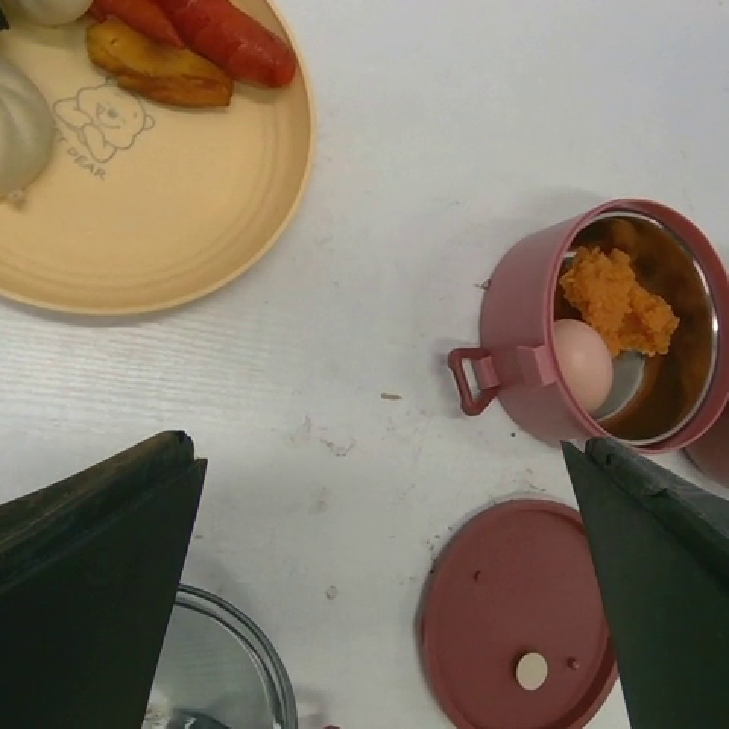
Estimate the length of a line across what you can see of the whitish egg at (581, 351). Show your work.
Physical size ≈ 5.3 cm
Edge pixels: (571, 319), (599, 406)
Size in the image = √((599 - 571)² + (406 - 319)²) = 91 px
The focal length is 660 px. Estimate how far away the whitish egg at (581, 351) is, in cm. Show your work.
Depth = focal length × physical size / size in the image = 660 × 5.3 / 91 = 38.4 cm
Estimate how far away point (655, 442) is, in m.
0.38
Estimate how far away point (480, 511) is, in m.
0.39
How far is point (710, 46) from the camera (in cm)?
50.5
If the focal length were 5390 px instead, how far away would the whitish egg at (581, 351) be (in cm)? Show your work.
Depth = focal length × physical size / size in the image = 5390 × 5.3 / 91 = 313.9 cm
